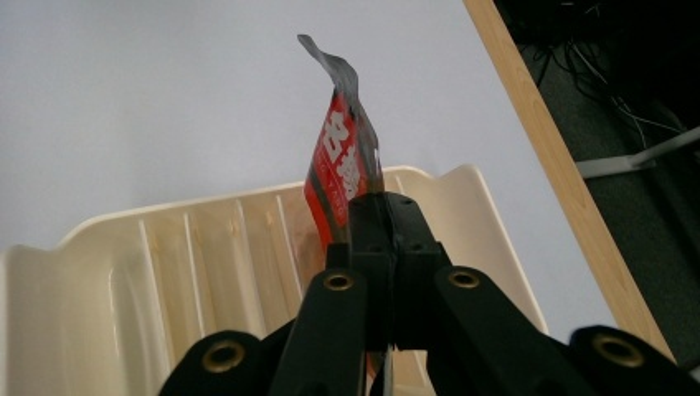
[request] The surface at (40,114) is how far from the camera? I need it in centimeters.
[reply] Approx. 24.0 centimeters.
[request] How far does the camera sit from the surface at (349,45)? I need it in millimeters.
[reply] Approx. 346 millimeters.
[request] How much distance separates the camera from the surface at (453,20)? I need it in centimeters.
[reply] Approx. 40.6 centimeters.
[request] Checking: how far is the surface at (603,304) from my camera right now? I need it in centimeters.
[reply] Approx. 33.2 centimeters.
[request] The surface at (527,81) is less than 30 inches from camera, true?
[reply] Yes.
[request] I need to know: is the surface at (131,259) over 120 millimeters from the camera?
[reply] Yes.
